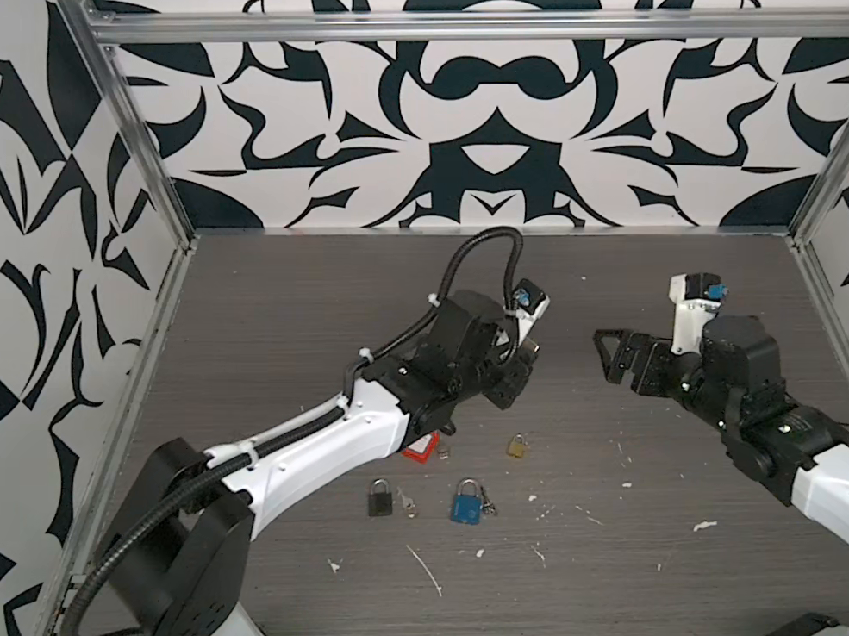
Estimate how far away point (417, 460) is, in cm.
94.2
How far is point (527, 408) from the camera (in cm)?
77.2
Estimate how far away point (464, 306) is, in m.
0.653
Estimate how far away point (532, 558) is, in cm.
86.5
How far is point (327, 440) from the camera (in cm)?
53.2
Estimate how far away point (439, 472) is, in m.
0.942
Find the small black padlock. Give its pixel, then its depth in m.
(379, 501), 0.901 m
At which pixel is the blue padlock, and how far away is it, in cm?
(465, 509), 89.1 cm
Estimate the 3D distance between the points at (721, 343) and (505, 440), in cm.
42.9
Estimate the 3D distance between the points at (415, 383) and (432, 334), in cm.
5.2
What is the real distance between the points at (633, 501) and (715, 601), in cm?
15.6
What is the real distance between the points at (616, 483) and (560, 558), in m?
0.138
